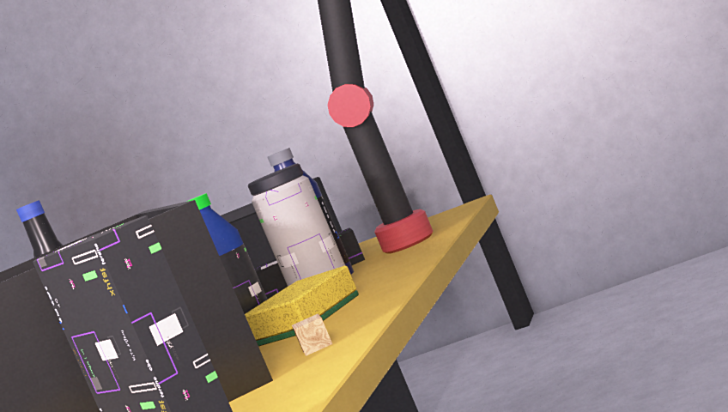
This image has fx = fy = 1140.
<question>Which lies at the greater depth: the block at x=312, y=334 or the jar at x=294, y=224?</question>
<answer>The jar, by depth.</answer>
<question>What depth would a depth sensor at the camera report for point x=277, y=275 in centimetres?</question>
<answer>Somewhere near 146 centimeters.</answer>
<question>What's the distance to the sponge at x=301, y=304 from the camera position in centimetres?</question>
<answer>The camera is 114 centimeters from the sponge at x=301, y=304.</answer>
<question>From this vantage point, how far off is point x=614, y=299 in centimetres?</question>
<answer>The depth is 379 centimeters.</answer>
<question>Estimate depth: point x=489, y=124. In centimetres, please.</question>
<answer>About 393 centimeters.</answer>
<question>Which sits in front relative to the camera, point x=487, y=208 or point x=645, y=32?</question>
<answer>Going with point x=487, y=208.</answer>
